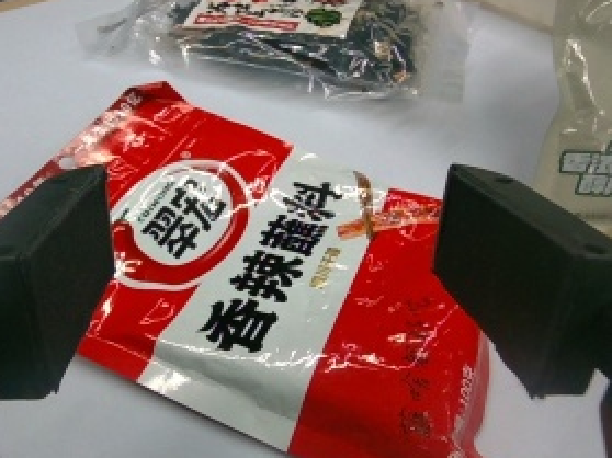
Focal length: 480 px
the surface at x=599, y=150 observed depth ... 24.3 cm.
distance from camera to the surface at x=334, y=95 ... 30.9 cm.
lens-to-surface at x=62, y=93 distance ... 29.4 cm.
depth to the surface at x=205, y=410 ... 16.5 cm.
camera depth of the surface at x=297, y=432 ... 16.2 cm.
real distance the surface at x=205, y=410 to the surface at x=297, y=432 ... 3.3 cm.
